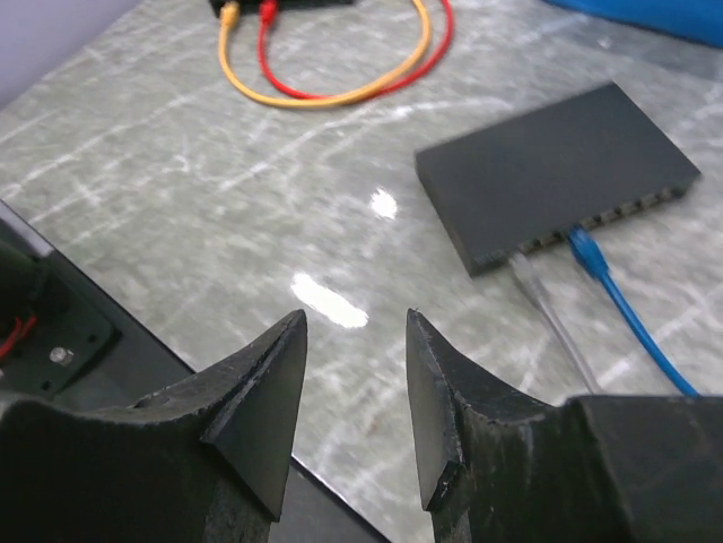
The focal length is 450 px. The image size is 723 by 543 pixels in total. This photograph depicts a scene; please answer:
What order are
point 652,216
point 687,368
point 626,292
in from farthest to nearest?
point 652,216 → point 626,292 → point 687,368

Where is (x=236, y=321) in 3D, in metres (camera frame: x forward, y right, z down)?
(0.309, -0.093, 0.037)

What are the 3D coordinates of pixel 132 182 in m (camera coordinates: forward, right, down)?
(0.390, -0.209, -0.076)

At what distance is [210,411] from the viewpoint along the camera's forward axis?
0.226 ft

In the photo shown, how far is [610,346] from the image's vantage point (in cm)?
26.2

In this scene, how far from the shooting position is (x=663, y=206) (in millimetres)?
300

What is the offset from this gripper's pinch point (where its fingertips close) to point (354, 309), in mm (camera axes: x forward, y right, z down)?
(150, -5, 9)

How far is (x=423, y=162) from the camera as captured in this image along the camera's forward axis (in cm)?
31.7

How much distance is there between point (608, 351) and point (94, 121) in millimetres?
494

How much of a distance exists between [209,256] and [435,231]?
171 mm

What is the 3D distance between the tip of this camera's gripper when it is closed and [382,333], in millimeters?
142

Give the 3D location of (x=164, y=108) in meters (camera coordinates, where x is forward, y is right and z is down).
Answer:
(0.432, -0.201, -0.157)

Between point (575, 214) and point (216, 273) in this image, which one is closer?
point (575, 214)

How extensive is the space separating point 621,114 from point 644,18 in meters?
0.13

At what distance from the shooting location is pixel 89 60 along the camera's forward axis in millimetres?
494

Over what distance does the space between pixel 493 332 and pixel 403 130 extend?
186mm

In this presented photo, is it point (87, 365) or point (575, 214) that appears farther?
point (87, 365)

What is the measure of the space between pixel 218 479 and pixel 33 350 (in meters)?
0.33

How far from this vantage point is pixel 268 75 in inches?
16.63

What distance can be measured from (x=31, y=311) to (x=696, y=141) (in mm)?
503

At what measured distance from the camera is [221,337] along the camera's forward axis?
1.000 ft

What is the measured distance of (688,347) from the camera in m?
0.26

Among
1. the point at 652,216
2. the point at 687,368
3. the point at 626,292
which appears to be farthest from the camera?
the point at 652,216

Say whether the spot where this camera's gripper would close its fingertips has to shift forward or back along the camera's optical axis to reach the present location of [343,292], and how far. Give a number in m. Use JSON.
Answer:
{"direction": "forward", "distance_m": 0.157}

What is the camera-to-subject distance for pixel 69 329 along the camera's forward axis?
316 mm

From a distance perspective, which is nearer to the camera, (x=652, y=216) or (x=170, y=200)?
(x=652, y=216)

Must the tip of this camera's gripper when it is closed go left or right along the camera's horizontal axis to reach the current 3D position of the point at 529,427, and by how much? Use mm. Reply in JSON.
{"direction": "right", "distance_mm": 20}
